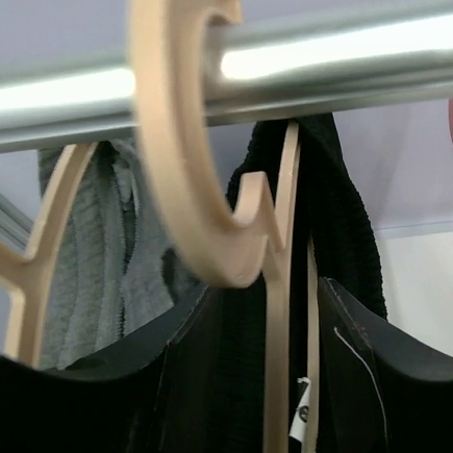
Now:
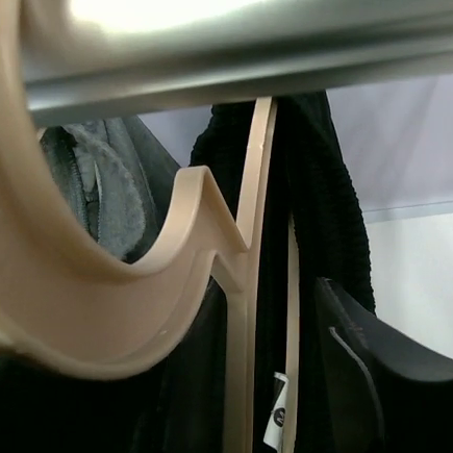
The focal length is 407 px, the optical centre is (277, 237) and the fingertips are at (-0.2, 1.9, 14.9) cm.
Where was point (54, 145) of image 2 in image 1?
[97, 161]
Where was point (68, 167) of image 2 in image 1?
[108, 180]
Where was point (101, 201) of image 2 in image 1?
[138, 210]
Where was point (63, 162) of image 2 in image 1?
[103, 177]
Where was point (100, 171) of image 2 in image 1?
[138, 184]
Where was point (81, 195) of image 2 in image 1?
[120, 205]
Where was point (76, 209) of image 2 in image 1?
[115, 217]
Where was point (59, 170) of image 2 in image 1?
[101, 183]
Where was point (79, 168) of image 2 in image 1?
[118, 181]
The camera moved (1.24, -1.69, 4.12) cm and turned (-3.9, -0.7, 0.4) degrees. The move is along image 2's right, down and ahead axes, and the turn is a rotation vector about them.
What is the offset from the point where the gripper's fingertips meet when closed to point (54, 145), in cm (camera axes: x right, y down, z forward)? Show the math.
In image 1: (97, 161)
Lens distortion: small
With the camera's turn undone = (97, 161) rotated by (3.9, 0.7, -0.4) degrees = (100, 134)
Shift in x = 100 − 54 = 46 px
Pixels from centre = 100 − 277 = -177 px
Depth = (focal length × move right − pixels from centre × move ahead) ÷ shift = (407 × 1.24 − (-177) × 4.12) ÷ 46 = (504.68 − (-729.24)) ÷ 46 = 1233.92 ÷ 46 = 26.8 cm
Right of the camera ≈ -14.9 cm
Down from the camera ≈ -6.1 cm
From the fingertips = (right, down, depth) − fingertips = (-14.9, -6.1, 26.8) − (-0.2, 1.9, 14.9) = (-14.7, -8.0, 11.9) cm
If I closed now, would that point be between the fingertips? no
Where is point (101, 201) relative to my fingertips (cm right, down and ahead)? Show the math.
In image 1: (138, 210)
Lens distortion: small
With the camera's turn undone = (138, 210) rotated by (3.9, 0.7, -0.4) degrees = (142, 183)
Shift in x = 142 − 101 = 41 px
Pixels from centre = 142 − 277 = -135 px
Depth = (focal length × move right − pixels from centre × move ahead) ÷ shift = (407 × 1.24 − (-135) × 4.12) ÷ 41 = (504.68 − (-556.2)) ÷ 41 = 1060.88 ÷ 41 = 25.9 cm
Right of the camera = (x − centre x) × depth ÷ focal length = (101 − 277) × 25.9 ÷ 407 = -11.2 cm
Down from the camera = (y − centre y) × depth ÷ focal length = (201 − 237) × 25.9 ÷ 407 = -2.3 cm
From the fingertips = (right, down, depth) − fingertips = (-11.2, -2.3, 25.9) − (-0.2, 1.9, 14.9) = (-11.0, -4.2, 11.0) cm
If I closed now, would that point be between the fingertips? no
